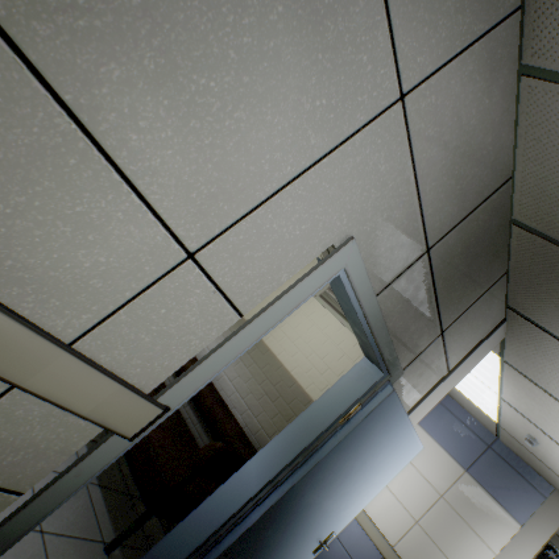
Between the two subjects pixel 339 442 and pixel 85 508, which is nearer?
pixel 339 442

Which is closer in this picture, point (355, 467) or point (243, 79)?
point (243, 79)

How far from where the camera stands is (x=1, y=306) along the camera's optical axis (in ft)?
3.99

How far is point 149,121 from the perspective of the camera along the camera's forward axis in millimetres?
1203

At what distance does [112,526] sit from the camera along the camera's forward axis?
3.09 metres

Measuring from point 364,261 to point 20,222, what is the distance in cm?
135

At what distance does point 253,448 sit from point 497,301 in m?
2.39

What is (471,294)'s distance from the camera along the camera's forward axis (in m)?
2.84

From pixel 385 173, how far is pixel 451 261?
0.97 meters

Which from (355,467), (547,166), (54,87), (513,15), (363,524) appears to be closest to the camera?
(54,87)

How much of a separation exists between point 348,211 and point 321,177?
240mm

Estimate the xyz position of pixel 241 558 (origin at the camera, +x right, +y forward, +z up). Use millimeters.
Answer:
(-224, 2687, -1765)

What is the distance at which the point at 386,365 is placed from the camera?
2.62 metres

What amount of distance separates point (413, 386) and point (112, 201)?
2.60 metres

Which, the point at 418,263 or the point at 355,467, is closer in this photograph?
the point at 418,263

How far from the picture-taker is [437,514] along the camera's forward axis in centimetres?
558

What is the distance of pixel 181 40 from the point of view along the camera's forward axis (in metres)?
1.14

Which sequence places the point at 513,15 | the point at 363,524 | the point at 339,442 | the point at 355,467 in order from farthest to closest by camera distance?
1. the point at 363,524
2. the point at 355,467
3. the point at 339,442
4. the point at 513,15

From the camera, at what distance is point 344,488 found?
2.98m

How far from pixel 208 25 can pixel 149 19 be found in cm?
15

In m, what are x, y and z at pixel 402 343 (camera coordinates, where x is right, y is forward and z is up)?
(0.81, 2.65, -0.42)

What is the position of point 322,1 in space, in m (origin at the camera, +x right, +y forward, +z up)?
(0.13, 1.26, 0.82)

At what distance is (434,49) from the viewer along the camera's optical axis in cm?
156
